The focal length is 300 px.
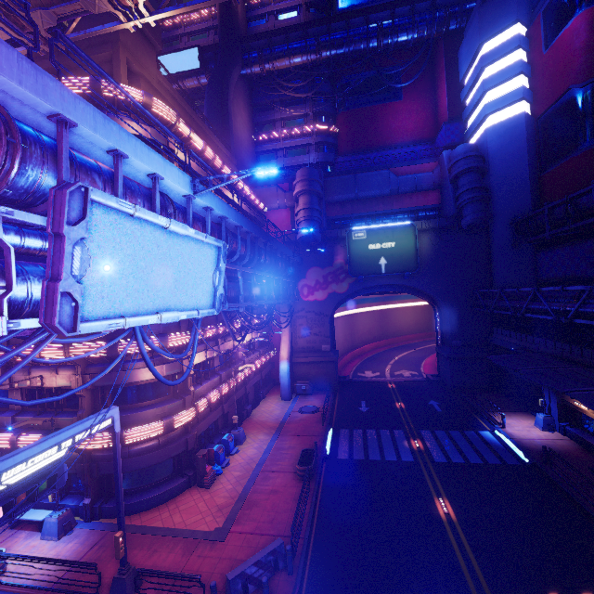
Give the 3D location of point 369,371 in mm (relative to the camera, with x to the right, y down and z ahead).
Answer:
(10456, 10723, 42625)

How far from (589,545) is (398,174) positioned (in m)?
34.1

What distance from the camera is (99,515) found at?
51.5ft

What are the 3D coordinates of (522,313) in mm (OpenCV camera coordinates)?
(17181, 1235, 22578)

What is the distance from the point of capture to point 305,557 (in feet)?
42.1

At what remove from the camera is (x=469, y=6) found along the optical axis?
119 feet

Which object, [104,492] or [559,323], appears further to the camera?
[559,323]

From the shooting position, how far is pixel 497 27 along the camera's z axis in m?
29.9

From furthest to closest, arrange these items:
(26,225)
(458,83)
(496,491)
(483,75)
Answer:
1. (458,83)
2. (483,75)
3. (496,491)
4. (26,225)

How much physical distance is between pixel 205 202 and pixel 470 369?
32126 mm

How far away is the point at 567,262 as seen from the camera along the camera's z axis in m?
24.3

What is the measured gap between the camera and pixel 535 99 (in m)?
28.0

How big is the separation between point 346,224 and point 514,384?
24305 millimetres

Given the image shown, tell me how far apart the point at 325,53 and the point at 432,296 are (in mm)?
35359

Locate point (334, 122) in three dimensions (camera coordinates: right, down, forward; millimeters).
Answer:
(5941, -27649, 46938)

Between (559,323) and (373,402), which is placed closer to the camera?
(559,323)

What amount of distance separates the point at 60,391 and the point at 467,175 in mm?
37242

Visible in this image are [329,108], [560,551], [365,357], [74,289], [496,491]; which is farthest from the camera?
[365,357]

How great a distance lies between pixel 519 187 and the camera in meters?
29.2

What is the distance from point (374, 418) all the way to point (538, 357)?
13338mm

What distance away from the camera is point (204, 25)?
157 ft

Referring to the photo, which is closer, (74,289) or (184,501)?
(74,289)

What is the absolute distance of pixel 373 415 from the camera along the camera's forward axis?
2728 centimetres
